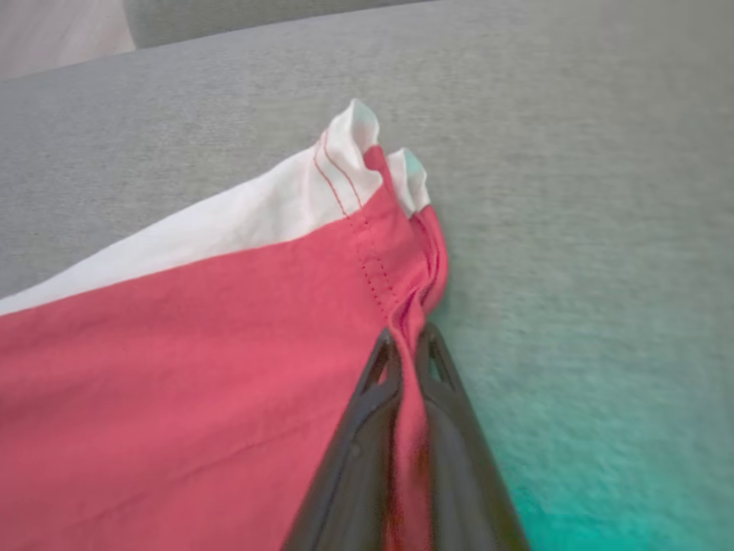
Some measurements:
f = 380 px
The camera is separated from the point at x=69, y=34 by 1183 millimeters.
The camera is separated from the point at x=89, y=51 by 1103 millimeters.
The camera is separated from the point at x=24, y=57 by 1217 millimeters.
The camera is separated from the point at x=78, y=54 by 1116 millimeters.
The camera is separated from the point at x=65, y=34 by 1191 millimeters.
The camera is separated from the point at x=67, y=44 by 1161 millimeters.
